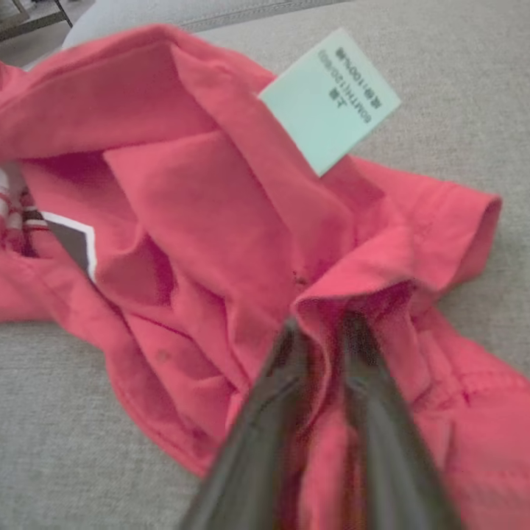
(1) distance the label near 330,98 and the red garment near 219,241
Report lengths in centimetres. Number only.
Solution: 5.2
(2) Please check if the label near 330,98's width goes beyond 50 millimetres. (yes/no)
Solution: no
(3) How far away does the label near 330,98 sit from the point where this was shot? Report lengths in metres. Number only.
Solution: 0.104
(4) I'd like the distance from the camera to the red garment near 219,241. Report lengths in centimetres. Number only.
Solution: 10.4
